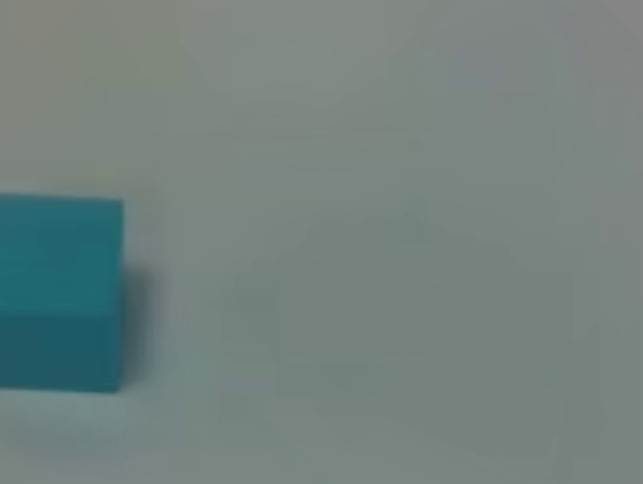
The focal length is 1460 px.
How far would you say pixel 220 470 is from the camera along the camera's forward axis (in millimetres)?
400

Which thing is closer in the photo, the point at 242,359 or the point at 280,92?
the point at 242,359

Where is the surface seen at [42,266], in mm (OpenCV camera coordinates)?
(-75, 6, 394)

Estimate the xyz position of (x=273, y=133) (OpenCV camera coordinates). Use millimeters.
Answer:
(-16, -36, 490)

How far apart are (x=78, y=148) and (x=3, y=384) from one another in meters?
0.098

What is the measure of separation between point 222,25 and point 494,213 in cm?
12.2

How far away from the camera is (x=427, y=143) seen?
19.41 inches

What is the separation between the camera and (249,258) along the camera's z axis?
1.486 feet

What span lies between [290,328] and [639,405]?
0.340ft

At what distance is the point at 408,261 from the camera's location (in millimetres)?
458

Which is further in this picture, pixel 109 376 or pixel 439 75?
pixel 439 75

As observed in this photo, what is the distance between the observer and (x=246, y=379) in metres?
0.422

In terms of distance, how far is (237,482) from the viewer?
399 millimetres

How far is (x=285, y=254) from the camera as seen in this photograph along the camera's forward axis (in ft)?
1.495

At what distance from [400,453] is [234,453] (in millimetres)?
47

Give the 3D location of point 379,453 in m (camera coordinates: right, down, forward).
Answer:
(0.016, 0.059, 0.409)

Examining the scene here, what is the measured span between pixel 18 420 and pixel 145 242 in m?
0.076

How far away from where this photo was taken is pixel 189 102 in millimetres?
496

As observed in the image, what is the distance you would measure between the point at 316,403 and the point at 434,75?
14.7 centimetres

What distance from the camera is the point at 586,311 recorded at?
17.73 inches
